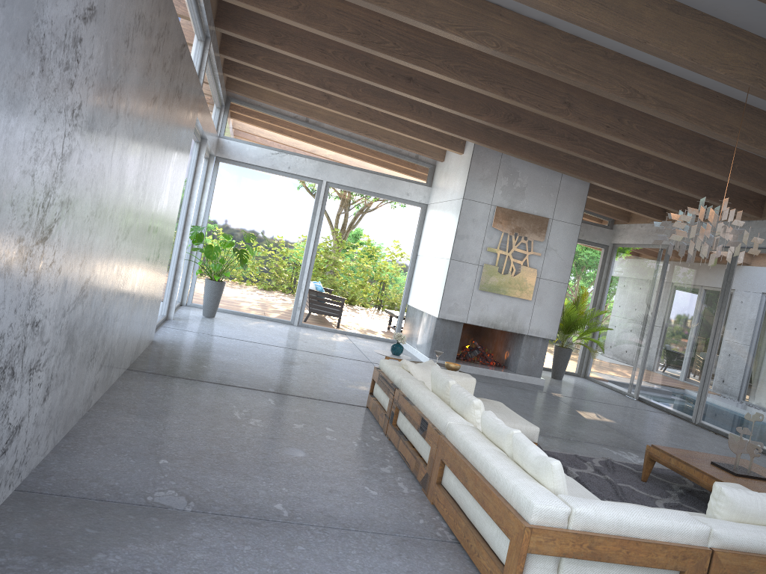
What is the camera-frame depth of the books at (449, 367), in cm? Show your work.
Edges: (441, 366), (459, 369)
True size across the line of sight ~ 21.1 cm
Size in the image = sqrt((459 - 441)**2 + (369 - 366)**2) = 18 px
Focal length ~ 660 px
Distance from the camera = focal length * true size / size in the image = 660 * 21.1 / 18 = 773.7 cm
